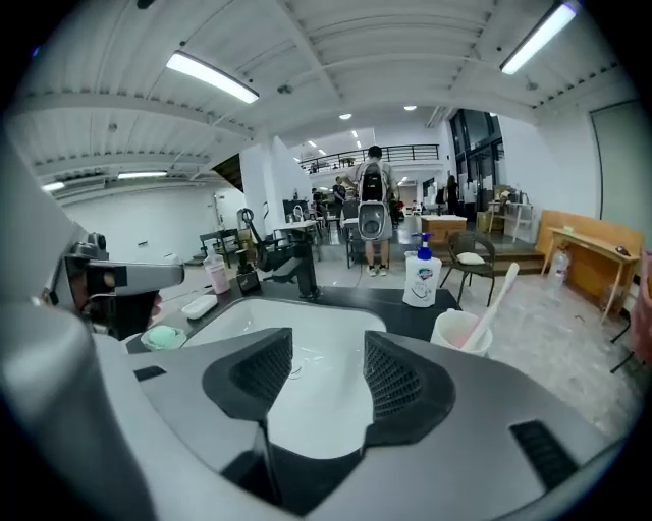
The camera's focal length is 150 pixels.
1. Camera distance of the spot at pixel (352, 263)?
The camera is 269.0 centimetres from the spot at pixel (352, 263).
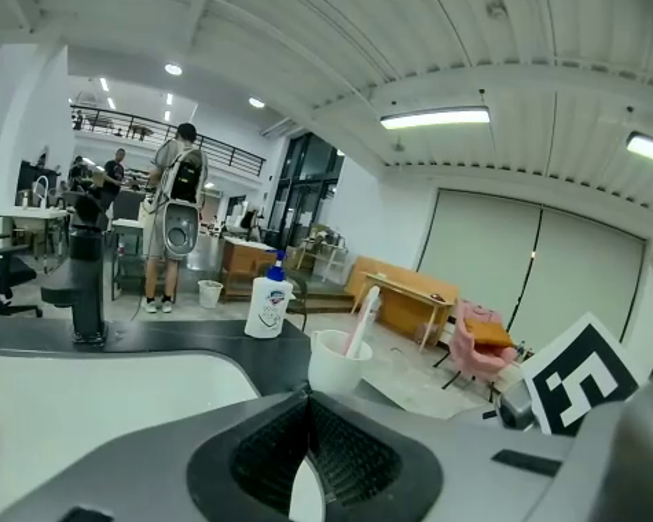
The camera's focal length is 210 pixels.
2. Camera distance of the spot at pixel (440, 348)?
The camera is 302.6 centimetres from the spot at pixel (440, 348).
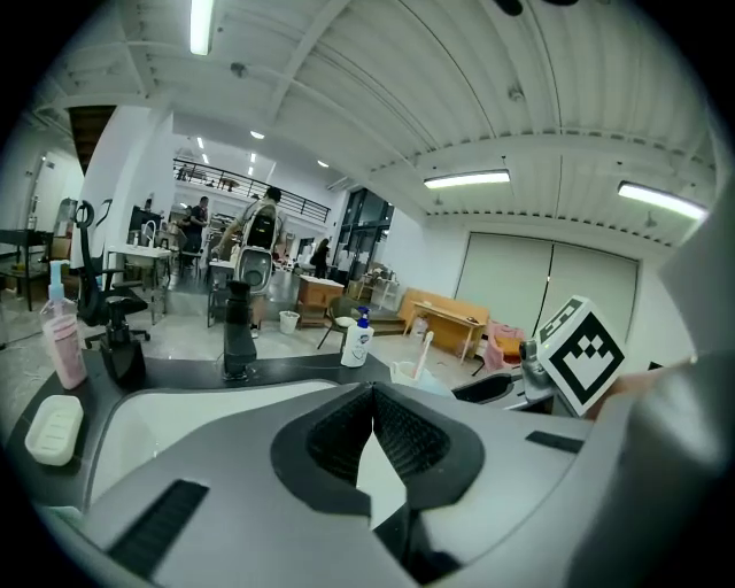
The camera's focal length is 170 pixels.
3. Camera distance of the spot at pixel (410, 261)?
The camera is 439.8 centimetres from the spot at pixel (410, 261).
